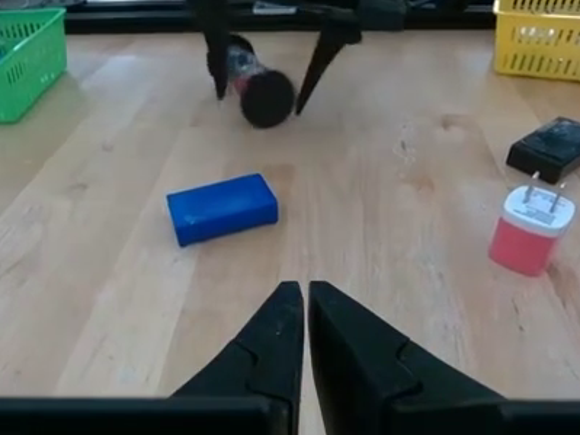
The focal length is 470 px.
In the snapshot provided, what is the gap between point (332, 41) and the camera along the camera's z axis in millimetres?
333

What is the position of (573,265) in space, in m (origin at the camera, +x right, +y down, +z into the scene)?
(0.149, 0.025, 0.259)

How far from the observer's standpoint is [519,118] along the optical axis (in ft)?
1.251

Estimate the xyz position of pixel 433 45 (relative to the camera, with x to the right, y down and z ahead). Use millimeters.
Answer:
(149, -180, 502)

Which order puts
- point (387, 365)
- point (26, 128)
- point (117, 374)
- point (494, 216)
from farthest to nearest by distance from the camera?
point (26, 128) → point (494, 216) → point (117, 374) → point (387, 365)

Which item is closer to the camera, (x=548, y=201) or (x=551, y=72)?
(x=548, y=201)

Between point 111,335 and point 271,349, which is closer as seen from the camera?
point 271,349

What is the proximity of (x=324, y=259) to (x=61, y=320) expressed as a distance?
0.142 meters

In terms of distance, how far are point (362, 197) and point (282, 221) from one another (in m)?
0.056

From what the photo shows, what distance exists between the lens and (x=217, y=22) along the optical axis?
0.340m

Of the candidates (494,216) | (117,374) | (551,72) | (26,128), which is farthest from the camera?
(551,72)

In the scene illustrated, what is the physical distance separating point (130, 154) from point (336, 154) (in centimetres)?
15.5

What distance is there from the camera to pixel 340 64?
47.2 centimetres

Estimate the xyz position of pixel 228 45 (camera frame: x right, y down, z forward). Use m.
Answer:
(-0.048, -0.133, 0.361)

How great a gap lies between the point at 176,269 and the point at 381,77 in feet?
0.939

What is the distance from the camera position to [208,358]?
0.705 feet

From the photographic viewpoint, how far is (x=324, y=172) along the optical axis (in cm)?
32.9

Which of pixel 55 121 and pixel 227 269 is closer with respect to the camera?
pixel 227 269

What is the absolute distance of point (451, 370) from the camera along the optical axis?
67 mm

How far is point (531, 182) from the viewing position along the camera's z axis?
0.316 m

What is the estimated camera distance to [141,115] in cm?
40.0

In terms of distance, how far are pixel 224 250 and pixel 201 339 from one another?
62 millimetres

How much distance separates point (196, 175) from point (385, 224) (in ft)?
0.440
